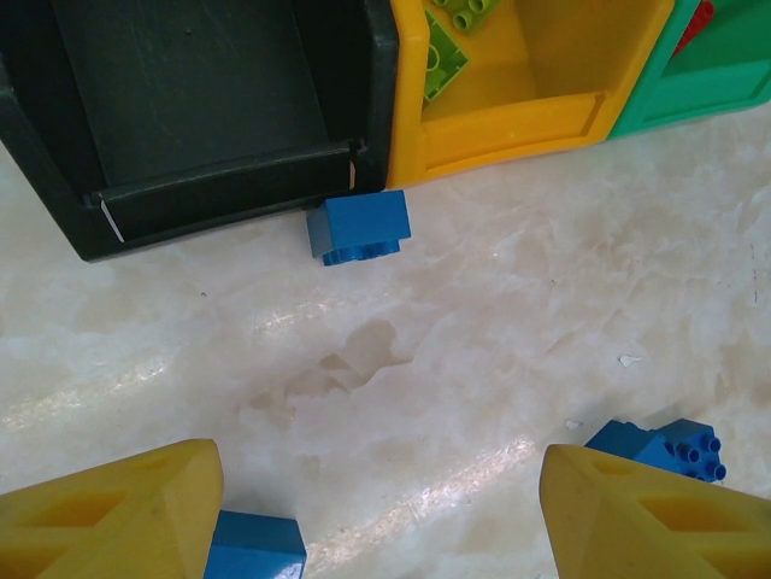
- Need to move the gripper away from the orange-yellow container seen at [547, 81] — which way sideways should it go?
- left
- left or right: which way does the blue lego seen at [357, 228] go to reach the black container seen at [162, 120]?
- left
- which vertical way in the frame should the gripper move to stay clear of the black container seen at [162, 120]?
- down
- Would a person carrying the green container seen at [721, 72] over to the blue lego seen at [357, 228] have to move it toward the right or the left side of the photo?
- left
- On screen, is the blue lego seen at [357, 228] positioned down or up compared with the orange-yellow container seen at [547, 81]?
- down
